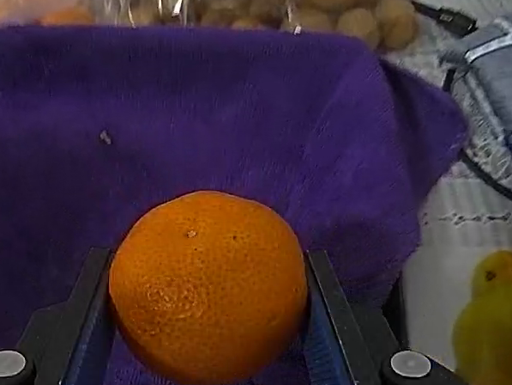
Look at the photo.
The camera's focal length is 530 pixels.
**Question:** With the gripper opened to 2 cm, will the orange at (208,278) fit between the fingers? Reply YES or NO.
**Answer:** NO.

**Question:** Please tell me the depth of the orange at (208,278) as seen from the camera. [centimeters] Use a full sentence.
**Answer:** Looking through the camera, the orange at (208,278) is about 9.5 cm away.

